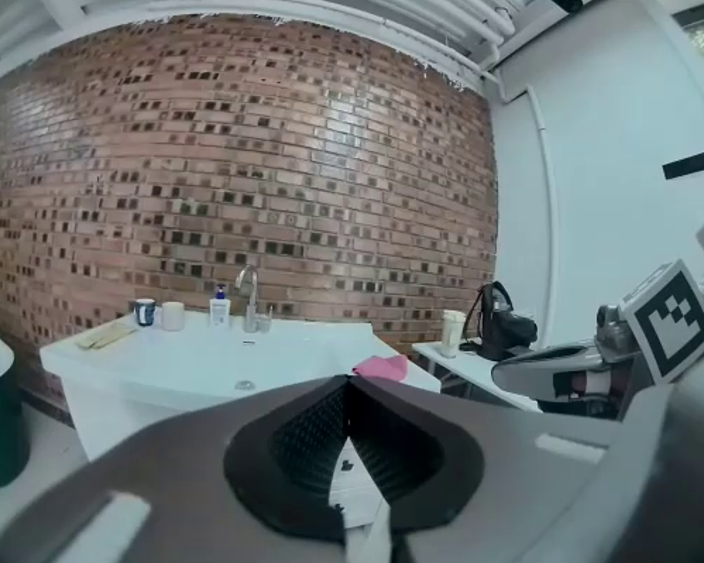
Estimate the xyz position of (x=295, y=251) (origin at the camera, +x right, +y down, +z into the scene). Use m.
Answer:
(-0.234, -0.123, 0.860)

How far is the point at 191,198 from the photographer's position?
700 mm

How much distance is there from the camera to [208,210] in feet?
2.393

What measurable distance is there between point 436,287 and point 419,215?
0.394 meters

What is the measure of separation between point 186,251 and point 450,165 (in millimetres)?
1414

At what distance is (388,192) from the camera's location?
97.4cm

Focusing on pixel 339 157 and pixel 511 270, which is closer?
pixel 339 157

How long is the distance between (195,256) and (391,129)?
110.7 cm

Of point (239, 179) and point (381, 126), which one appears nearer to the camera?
point (239, 179)

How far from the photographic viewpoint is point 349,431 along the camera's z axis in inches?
3.95

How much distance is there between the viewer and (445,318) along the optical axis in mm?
837

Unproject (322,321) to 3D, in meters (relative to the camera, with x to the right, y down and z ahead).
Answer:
(-0.130, 0.174, 0.922)

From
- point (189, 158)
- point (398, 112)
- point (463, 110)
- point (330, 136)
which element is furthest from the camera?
point (463, 110)

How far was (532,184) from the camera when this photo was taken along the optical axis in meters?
1.001

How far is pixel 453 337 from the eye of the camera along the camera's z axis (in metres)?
0.813

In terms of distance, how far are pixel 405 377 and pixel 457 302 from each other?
2.585 feet

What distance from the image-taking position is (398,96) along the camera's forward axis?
957 mm

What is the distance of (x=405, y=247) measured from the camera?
40.42 inches

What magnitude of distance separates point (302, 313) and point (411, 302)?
1.778 feet

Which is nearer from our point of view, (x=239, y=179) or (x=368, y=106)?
(x=239, y=179)

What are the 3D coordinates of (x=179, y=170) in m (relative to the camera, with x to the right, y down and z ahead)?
(-0.708, -0.455, 0.668)

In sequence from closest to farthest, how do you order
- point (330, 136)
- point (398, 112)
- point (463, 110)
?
point (330, 136)
point (398, 112)
point (463, 110)

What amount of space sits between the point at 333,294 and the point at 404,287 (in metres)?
0.359
